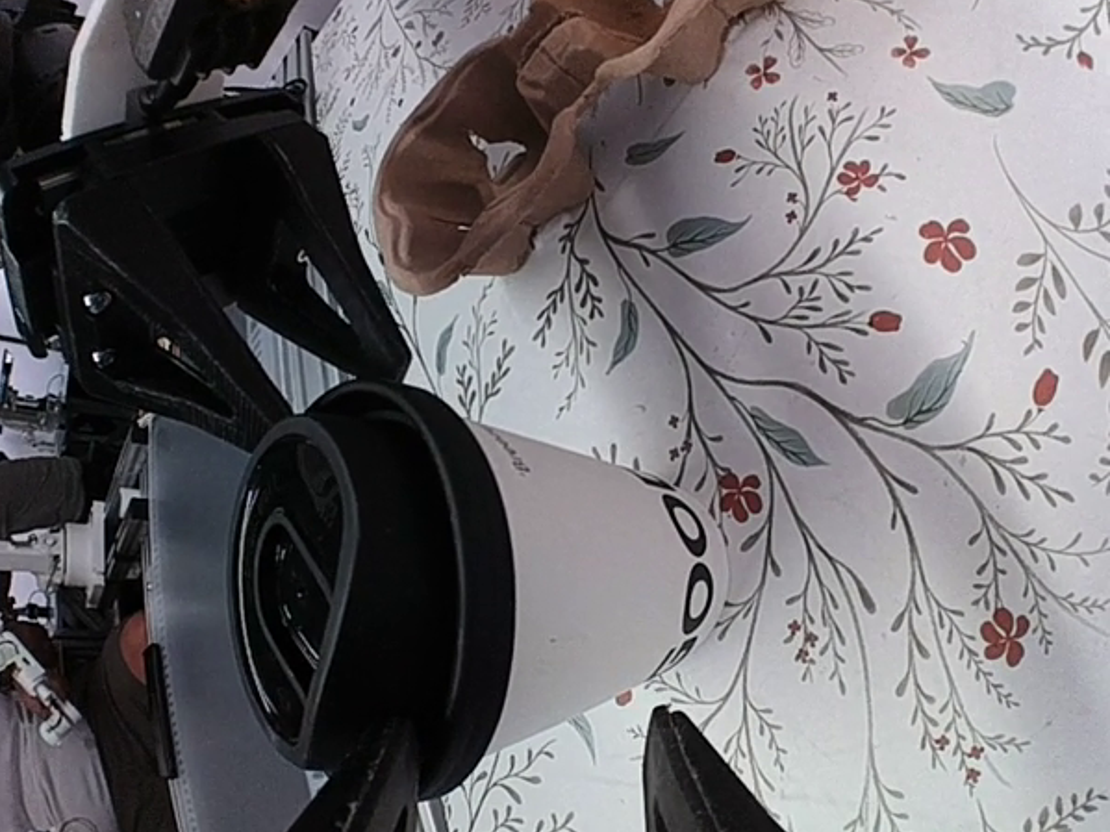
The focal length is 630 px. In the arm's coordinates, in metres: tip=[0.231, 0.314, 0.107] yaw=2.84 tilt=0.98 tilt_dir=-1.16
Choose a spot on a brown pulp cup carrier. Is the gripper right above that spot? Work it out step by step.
Brown pulp cup carrier: at (540, 89)
Spot straight below the gripper: (773, 655)
Error right in the picture ≈ -0.042 m
Error up in the picture ≈ 0.195 m
Picture right, in the arm's axes = (cos(yaw), sin(yaw)) = (cos(2.84), sin(2.84)) = (-0.955, 0.297)
Picture up, in the arm's axes = (-sin(yaw), cos(yaw)) = (-0.297, -0.955)
Move = error right · picture right + error up · picture up = -0.042 · (-0.955, 0.297) + 0.195 · (-0.297, -0.955) = (-0.018, -0.199) m
Target = tip + move = (0.231, 0.314) + (-0.018, -0.199) = (0.213, 0.115) m
Length of the move = √((-0.018)² + (-0.199)²) = 0.200 m
Lined up (within 0.02 m)? 0.200 ≥ 0.02, so no
